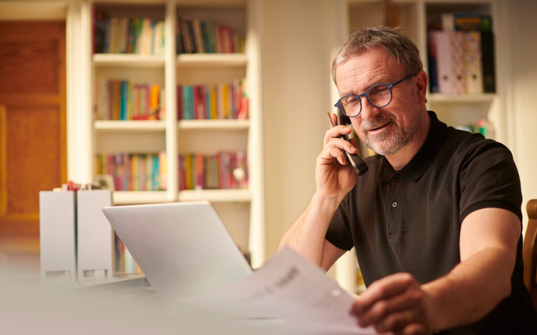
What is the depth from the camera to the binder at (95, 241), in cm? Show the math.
Opposite edges: (95, 189), (95, 279)
Real size across the line of sight: about 23.7 cm
Size in pixels = 279 - 189 = 90 px
Focal length: about 480 px
Depth = focal length * real size / size in pixels = 480 * 23.7 / 90 = 126.4 cm
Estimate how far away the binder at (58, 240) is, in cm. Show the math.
Opposite edges: (57, 190), (58, 278)
Real size across the line of sight: about 22.7 cm
Size in pixels = sqrt((58 - 57)^2 + (278 - 190)^2) = 88 px
Depth = focal length * real size / size in pixels = 480 * 22.7 / 88 = 123.8 cm
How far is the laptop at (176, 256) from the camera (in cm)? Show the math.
Opposite edges: (103, 209), (251, 272)
Real size across the line of sight: about 24.9 cm
Size in pixels = sqrt((251 - 103)^2 + (272 - 209)^2) = 161 px
Depth = focal length * real size / size in pixels = 480 * 24.9 / 161 = 74.2 cm
